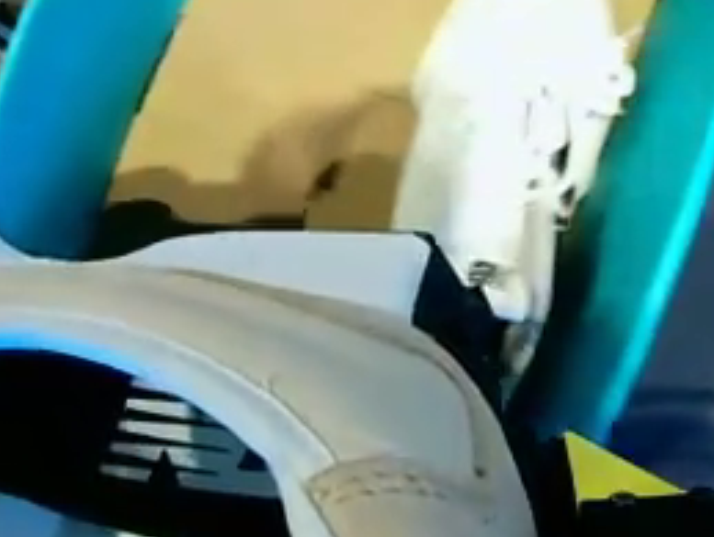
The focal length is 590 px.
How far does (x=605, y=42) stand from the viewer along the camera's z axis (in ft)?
0.82

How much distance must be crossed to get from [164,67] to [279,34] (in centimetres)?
7.9

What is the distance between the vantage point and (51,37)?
229 millimetres

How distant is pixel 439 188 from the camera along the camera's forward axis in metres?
0.25

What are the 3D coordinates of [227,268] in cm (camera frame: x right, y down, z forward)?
(-2.9, 0.0, 12.7)

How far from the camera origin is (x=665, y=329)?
34.4cm

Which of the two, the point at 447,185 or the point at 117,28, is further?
the point at 117,28

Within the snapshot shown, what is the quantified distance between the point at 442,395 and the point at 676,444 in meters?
0.35

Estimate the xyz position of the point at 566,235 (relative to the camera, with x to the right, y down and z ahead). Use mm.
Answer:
(126, -19, 336)

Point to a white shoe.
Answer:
[194, 312]

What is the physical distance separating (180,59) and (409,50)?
14.6 cm

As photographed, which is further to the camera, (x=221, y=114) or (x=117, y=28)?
(x=221, y=114)

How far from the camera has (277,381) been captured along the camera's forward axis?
83 mm

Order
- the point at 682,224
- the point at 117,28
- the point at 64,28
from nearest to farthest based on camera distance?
the point at 682,224, the point at 64,28, the point at 117,28

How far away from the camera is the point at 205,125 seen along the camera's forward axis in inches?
13.66

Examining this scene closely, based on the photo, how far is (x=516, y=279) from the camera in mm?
242

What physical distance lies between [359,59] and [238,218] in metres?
0.12

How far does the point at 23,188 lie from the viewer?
0.857ft
